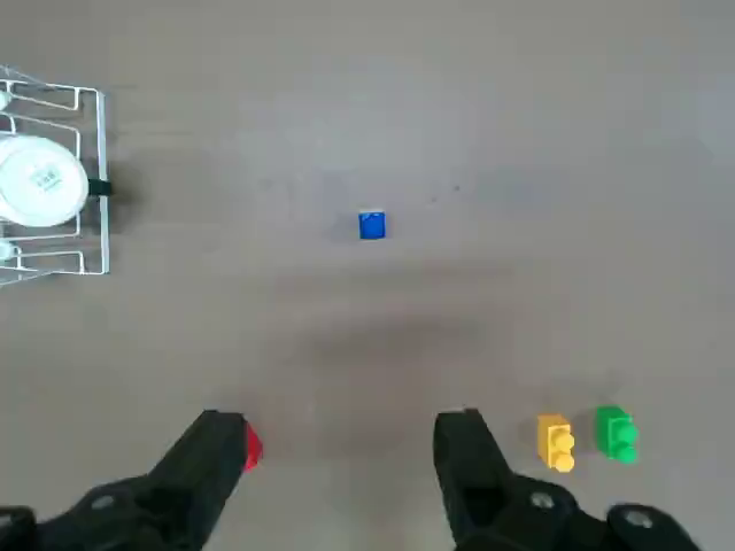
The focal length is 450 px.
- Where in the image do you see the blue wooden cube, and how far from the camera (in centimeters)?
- column 372, row 225, 53.2 centimetres
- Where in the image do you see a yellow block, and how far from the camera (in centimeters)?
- column 556, row 444, 59.5 centimetres
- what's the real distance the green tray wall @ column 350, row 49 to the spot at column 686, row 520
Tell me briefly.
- I'd need a view that shows the green tray wall, and this one doesn't.
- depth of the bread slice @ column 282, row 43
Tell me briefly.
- I don't see any bread slice in this image.
